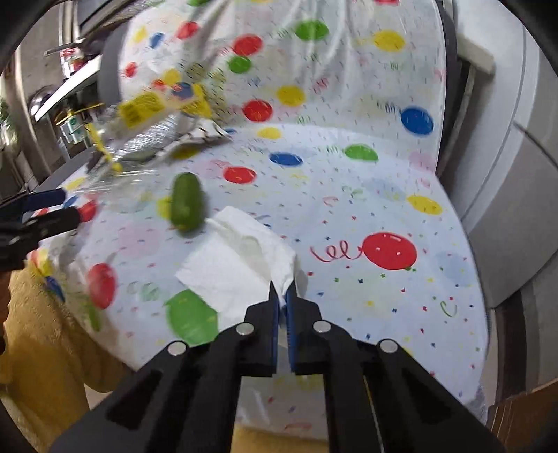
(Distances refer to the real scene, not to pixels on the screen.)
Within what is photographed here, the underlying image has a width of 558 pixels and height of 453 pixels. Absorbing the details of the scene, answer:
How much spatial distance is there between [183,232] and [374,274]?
6.39 inches

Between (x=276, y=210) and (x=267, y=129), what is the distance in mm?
212

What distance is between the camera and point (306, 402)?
0.318 ft

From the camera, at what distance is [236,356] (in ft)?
0.211

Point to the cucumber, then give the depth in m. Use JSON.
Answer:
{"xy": [187, 202], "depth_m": 0.170}

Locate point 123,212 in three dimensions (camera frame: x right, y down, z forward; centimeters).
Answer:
(-16.7, -2.5, 18.7)

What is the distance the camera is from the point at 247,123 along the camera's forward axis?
1.150 feet

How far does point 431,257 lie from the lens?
156mm

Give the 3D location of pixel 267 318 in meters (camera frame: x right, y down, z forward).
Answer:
(-0.005, 0.035, 0.087)

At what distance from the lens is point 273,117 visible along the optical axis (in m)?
0.335

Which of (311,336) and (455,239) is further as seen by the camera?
(455,239)

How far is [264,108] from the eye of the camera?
32.7 cm

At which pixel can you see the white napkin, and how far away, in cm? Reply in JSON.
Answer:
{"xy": [230, 265], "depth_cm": 15.1}

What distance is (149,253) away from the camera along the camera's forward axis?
16.0 cm

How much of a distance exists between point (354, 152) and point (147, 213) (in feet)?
0.940

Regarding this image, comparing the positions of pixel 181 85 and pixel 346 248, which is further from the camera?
pixel 181 85

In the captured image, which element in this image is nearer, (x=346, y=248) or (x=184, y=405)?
(x=184, y=405)

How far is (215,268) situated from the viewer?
15.1cm

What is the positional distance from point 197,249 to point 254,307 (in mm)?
92
